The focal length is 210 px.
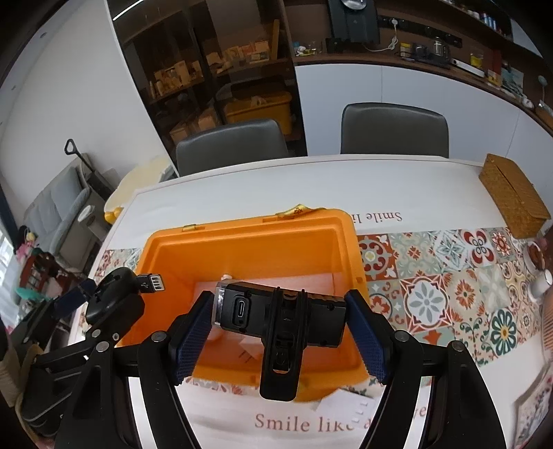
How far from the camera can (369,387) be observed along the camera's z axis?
23.2cm

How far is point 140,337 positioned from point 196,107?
52.91 inches

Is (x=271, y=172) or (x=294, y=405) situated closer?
(x=294, y=405)

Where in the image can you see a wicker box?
(511, 200)

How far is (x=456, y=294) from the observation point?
27.6 centimetres

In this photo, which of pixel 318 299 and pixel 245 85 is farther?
pixel 245 85

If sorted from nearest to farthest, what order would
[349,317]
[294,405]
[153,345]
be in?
[153,345], [349,317], [294,405]

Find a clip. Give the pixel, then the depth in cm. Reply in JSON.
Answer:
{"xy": [280, 314], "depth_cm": 10.2}

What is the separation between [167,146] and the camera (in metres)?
1.112

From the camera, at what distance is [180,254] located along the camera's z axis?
1.005ft

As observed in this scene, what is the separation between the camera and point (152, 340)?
0.232ft

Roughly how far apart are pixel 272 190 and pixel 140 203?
0.489m

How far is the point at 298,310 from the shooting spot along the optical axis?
4.02 inches

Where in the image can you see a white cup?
[541,283]

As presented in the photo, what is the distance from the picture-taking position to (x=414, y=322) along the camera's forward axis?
0.275 metres

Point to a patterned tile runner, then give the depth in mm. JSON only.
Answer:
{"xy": [431, 294], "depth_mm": 292}

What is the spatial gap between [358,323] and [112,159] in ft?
7.256

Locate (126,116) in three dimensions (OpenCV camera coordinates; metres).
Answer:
(-1.191, -0.946, 1.126)

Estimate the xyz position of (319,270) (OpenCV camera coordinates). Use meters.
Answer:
(0.063, 0.052, 0.336)

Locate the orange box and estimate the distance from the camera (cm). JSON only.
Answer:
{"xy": [241, 238], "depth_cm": 27.3}

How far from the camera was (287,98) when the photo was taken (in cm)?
98.8

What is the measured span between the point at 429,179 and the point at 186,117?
4.407ft
